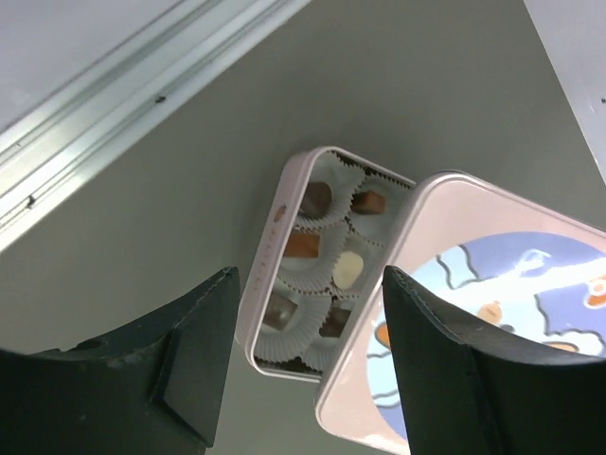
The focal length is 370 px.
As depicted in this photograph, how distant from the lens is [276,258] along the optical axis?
0.284 metres

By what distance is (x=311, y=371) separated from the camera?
0.346m

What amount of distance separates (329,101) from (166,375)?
30.5 centimetres

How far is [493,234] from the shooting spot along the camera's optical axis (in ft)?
0.649

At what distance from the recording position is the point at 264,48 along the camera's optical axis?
31.2 cm

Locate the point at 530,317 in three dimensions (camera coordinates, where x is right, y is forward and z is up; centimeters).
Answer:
(12.7, 20.9, -5.1)

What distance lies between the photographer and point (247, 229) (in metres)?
0.321

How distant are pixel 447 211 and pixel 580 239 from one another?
0.078 m

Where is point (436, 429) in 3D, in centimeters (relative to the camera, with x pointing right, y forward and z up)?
(3.0, 8.7, -4.8)

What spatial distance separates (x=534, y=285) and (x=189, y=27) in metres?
0.312

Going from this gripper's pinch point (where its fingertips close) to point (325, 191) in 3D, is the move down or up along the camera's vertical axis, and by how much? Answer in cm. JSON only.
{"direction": "up", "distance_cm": 5.0}

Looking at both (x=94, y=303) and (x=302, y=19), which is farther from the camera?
(x=302, y=19)

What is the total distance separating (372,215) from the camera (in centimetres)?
32.9

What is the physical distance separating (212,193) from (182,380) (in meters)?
0.234

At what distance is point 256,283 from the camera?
30.4 centimetres

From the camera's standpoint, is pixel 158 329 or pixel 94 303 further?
pixel 94 303

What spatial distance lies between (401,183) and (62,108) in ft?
0.929

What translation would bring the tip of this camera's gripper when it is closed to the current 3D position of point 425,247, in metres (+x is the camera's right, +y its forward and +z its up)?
(0.062, 0.048, 0.009)

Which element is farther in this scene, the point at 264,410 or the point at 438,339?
the point at 264,410

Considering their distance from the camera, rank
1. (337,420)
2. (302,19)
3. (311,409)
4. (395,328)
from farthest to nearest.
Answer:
(311,409) → (302,19) → (337,420) → (395,328)

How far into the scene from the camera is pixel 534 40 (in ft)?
1.434

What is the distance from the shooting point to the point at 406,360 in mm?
113

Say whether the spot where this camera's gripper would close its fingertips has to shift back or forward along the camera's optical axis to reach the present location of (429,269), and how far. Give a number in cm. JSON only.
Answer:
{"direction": "forward", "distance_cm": 5.1}

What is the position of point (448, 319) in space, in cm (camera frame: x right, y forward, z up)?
(3.5, 9.1, -2.3)

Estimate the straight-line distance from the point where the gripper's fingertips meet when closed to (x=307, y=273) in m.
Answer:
0.180

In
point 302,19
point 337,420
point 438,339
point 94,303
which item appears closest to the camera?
point 438,339

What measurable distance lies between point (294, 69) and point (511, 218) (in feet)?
0.726
